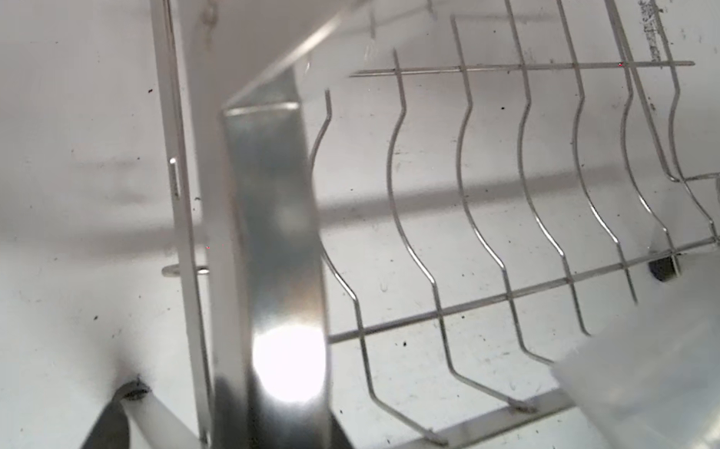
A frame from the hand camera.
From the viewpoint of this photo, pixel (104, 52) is 7.5 inches away.
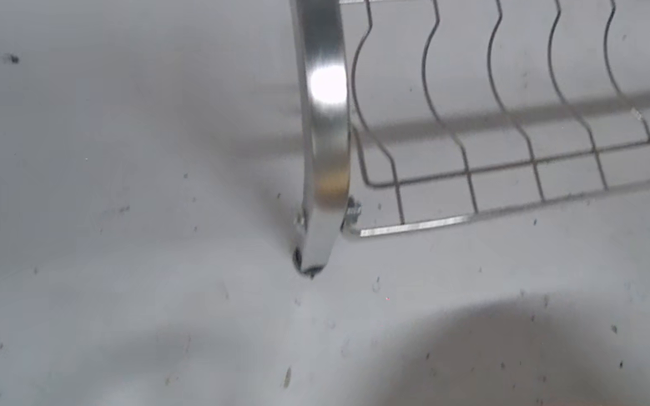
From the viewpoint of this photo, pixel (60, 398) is 10.1 inches away.
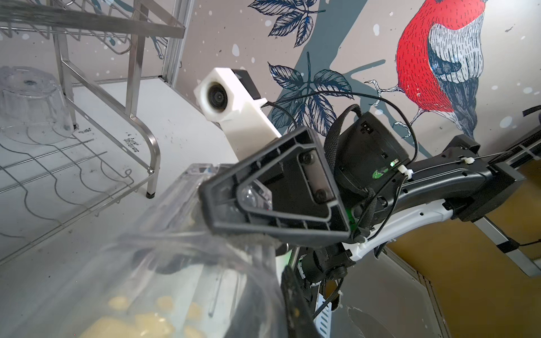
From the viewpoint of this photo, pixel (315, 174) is 4.4 inches away.
